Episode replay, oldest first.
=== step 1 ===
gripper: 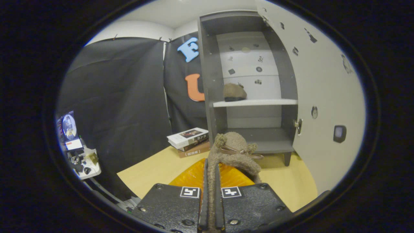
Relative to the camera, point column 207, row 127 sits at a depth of 35.6 inches.
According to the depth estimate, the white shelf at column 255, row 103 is 13.5 inches from the camera.
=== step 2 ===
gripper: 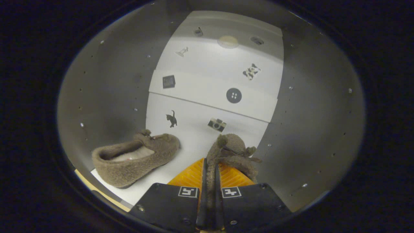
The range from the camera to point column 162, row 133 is 11.3 inches.
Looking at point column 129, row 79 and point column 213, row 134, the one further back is point column 213, row 134.
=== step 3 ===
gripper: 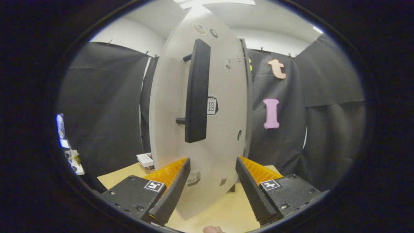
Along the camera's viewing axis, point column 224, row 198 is 15.0 inches out.
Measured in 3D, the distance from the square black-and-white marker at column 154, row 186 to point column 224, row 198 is 20.0 inches.
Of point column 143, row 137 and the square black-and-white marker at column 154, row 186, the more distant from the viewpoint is point column 143, row 137.
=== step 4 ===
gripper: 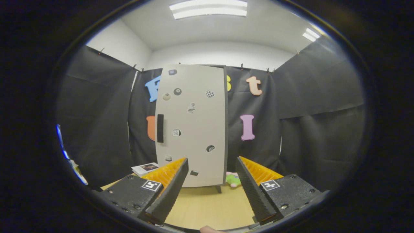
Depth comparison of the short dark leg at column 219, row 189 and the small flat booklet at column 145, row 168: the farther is the small flat booklet.
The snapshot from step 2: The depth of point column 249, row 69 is 8.6 inches.
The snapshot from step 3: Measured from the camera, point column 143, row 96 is 38.8 inches away.
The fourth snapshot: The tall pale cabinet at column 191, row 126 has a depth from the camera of 17.3 inches.
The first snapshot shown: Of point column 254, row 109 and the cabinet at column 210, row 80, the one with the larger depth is point column 254, row 109.
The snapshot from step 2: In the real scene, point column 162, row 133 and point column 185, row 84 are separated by 6.8 inches, point to point.
